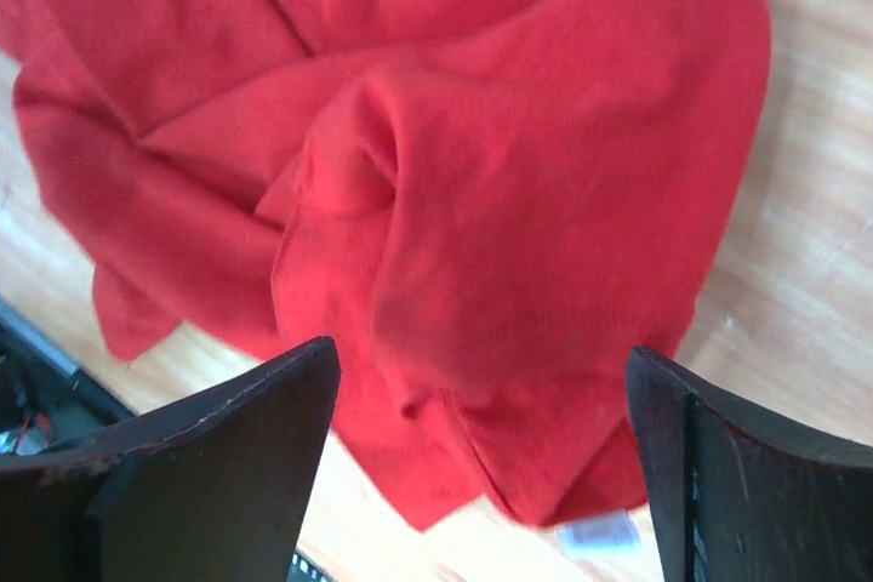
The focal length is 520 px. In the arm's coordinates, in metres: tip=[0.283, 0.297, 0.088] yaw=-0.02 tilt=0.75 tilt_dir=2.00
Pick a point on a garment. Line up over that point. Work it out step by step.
Garment: pixel (424, 181)
Where the gripper would land: (479, 350)
Error right in the image ≈ -0.008 m
Error up in the image ≈ 0.048 m
Image right, in the arm's axes = (cos(yaw), sin(yaw)) = (cos(-0.02), sin(-0.02)) = (1.000, -0.020)
Image up, in the arm's axes = (-sin(yaw), cos(yaw)) = (0.020, 1.000)
Move = error right · image right + error up · image up = -0.008 · (1.000, -0.020) + 0.048 · (0.020, 1.000) = (-0.007, 0.048) m
New position = tip + move = (0.283, 0.297) + (-0.007, 0.048) = (0.276, 0.345) m
Distance to move = √((-0.007)² + 0.048²) = 0.049 m
Lined up before the move (within 0.02 m)? 0.049 ≥ 0.02, so no
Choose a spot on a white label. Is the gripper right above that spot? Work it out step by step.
White label: pixel (603, 534)
Where the gripper would land: (479, 350)
Error right in the image ≈ 0.033 m
Error up in the image ≈ -0.068 m
Image right, in the arm's axes = (cos(yaw), sin(yaw)) = (cos(-0.02), sin(-0.02)) = (1.000, -0.020)
Image up, in the arm's axes = (-sin(yaw), cos(yaw)) = (0.020, 1.000)
Move = error right · image right + error up · image up = 0.033 · (1.000, -0.020) + (-0.068) · (0.020, 1.000) = (0.032, -0.069) m
New position = tip + move = (0.283, 0.297) + (0.032, -0.069) = (0.315, 0.228) m
Distance to move = √(0.032² + (-0.069)²) = 0.076 m
Lined up (within 0.02 m)? 0.076 ≥ 0.02, so no
